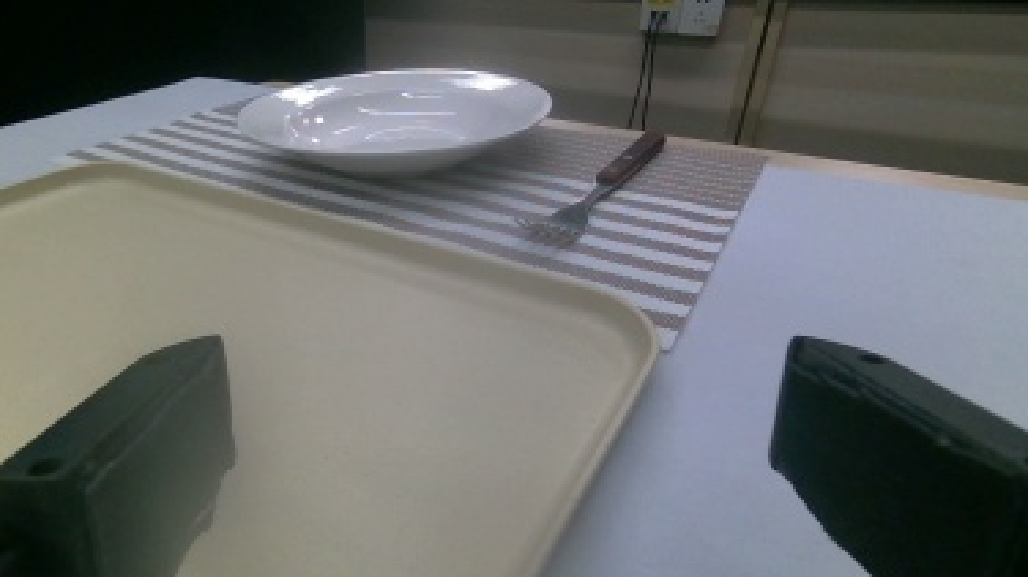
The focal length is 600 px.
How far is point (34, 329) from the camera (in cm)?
24.3
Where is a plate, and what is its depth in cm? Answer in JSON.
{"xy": [403, 121], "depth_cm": 46.1}
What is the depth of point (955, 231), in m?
0.305
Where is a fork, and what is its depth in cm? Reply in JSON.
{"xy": [559, 228], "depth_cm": 31.5}
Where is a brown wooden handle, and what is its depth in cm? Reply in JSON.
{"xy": [643, 149], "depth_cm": 39.3}
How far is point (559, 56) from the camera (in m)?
1.476
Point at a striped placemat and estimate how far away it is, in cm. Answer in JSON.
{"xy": [646, 250], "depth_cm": 29.6}
